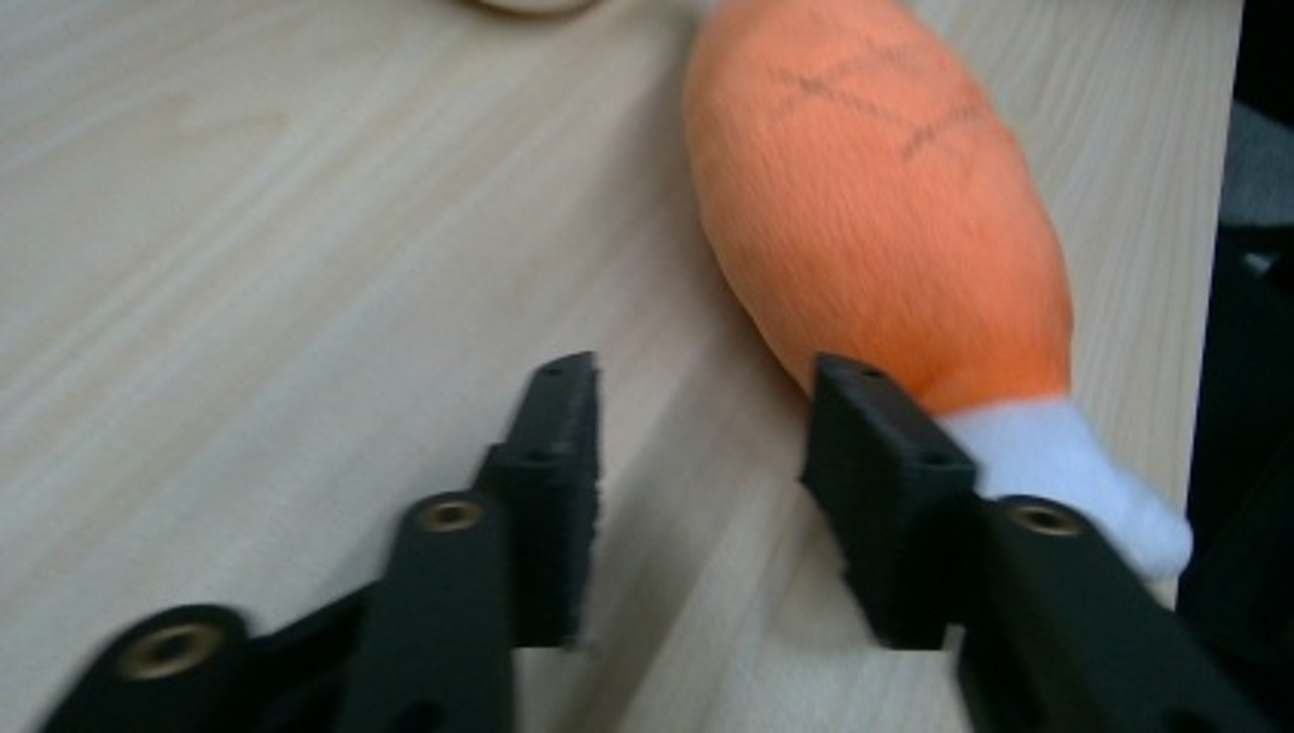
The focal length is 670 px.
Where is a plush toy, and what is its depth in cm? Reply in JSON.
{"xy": [883, 236], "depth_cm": 12.0}
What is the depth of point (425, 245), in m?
0.15
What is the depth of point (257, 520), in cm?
12.2
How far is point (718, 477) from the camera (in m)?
0.14
